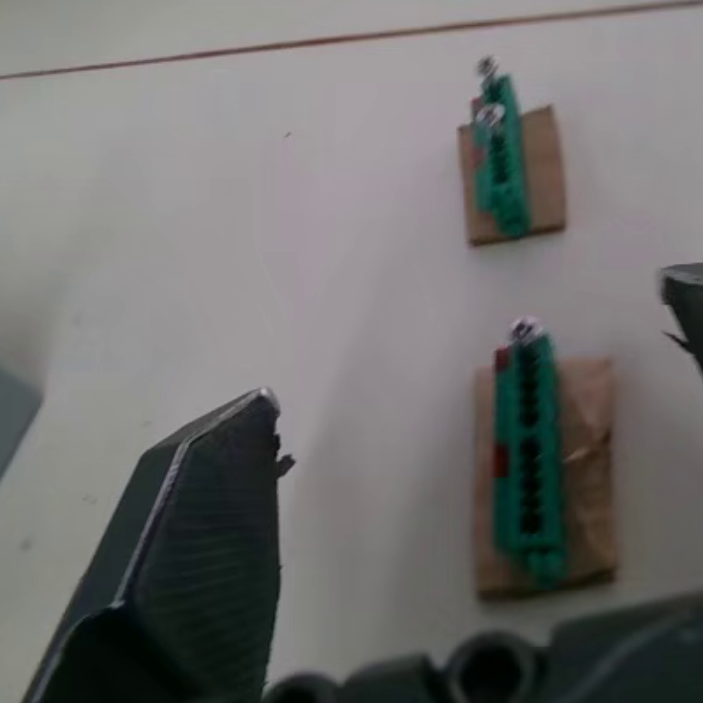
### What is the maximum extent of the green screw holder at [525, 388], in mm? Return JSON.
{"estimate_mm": 45}

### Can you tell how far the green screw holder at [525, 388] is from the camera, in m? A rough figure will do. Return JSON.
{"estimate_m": 0.12}

